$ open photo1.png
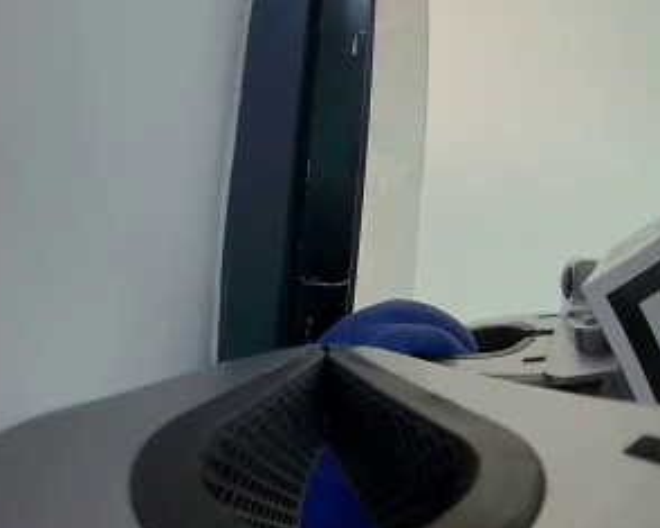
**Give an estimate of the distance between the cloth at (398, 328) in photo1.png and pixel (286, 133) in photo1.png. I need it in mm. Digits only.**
122

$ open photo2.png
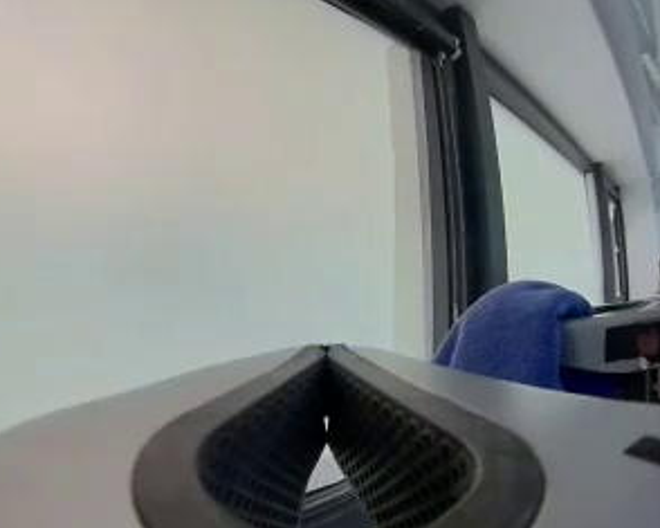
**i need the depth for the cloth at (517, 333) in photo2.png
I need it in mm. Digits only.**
176

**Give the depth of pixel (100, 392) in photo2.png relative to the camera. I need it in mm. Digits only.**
315

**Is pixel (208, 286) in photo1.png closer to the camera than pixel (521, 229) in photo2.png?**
Yep

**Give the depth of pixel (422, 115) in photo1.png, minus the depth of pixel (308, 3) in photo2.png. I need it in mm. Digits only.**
-190

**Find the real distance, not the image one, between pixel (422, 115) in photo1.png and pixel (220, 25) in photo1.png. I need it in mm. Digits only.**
206

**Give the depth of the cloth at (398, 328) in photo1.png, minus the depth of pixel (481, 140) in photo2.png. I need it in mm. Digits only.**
-417

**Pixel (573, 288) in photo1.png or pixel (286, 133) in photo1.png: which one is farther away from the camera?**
pixel (286, 133) in photo1.png

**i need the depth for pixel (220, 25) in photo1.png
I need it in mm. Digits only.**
144

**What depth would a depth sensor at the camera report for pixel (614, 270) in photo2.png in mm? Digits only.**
1756

